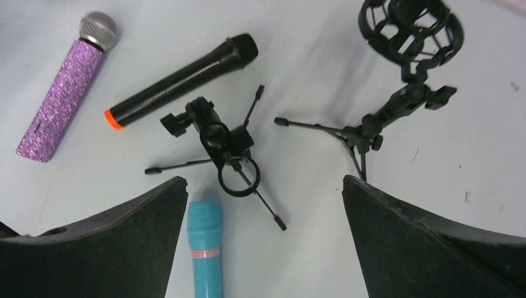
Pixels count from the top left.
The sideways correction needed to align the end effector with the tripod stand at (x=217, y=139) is 3.2 cm to the left.
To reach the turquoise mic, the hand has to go left.
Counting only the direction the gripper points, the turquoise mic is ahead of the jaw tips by 3.4 cm.
